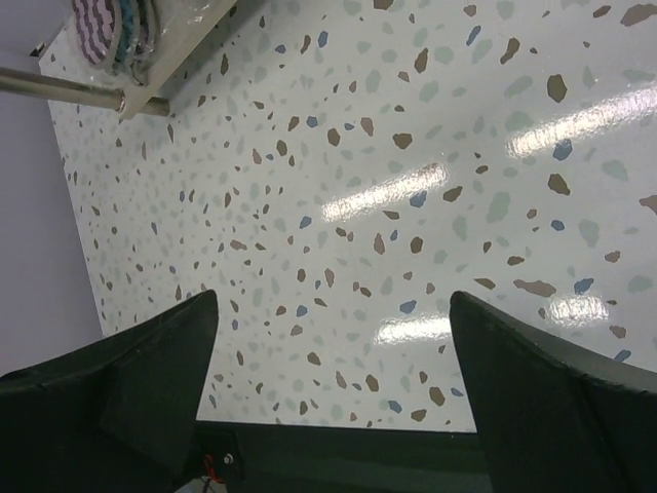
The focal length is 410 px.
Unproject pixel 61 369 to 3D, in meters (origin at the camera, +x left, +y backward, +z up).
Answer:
(0.054, -0.078, -0.023)

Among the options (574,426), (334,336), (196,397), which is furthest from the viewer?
(334,336)

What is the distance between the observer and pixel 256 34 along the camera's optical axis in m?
0.45

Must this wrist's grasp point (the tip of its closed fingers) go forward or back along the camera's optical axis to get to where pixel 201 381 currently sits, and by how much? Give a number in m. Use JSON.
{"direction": "back", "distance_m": 0.018}

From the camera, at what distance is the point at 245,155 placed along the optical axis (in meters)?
0.49

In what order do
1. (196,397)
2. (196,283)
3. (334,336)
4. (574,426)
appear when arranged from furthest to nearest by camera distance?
(196,283) → (334,336) → (196,397) → (574,426)

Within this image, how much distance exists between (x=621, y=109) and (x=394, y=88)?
0.587ft

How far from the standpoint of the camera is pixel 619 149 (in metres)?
0.28

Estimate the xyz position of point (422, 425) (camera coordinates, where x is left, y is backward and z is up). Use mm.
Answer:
(-85, -396, -170)

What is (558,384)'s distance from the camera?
7.7 cm

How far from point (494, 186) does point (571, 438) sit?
0.940 feet

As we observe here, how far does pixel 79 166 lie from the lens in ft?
2.39

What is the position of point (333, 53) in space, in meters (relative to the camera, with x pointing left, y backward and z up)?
(0.004, -0.401, 0.199)

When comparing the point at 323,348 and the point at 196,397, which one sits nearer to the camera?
the point at 196,397

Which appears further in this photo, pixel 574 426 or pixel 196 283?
pixel 196 283

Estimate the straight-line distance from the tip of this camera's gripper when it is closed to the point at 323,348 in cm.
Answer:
31.9

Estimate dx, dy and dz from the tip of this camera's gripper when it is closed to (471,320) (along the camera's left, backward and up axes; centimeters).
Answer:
(-4.4, 2.3, -0.4)

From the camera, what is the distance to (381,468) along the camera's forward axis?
1.399 feet

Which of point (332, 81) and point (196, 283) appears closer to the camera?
point (332, 81)

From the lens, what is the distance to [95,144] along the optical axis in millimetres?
685

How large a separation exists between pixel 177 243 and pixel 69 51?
0.43 metres

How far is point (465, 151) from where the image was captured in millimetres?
340

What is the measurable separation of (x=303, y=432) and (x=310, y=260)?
8.44 inches

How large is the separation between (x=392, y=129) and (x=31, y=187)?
73.6cm

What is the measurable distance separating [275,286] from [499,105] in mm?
306

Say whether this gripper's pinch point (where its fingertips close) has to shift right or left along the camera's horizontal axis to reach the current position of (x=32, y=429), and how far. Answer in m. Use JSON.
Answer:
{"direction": "left", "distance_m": 0.044}

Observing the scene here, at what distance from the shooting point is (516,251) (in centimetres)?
32.7
